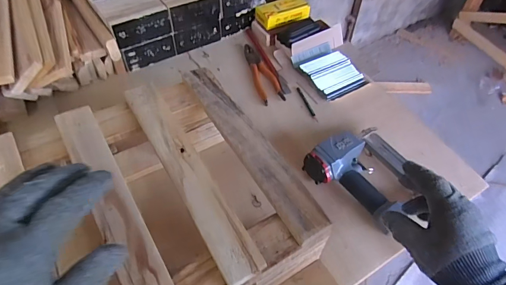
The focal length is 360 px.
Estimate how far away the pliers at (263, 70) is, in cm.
80.0
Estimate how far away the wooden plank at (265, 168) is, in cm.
52.8
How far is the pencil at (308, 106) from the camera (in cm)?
76.1
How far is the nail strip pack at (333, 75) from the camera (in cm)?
80.0
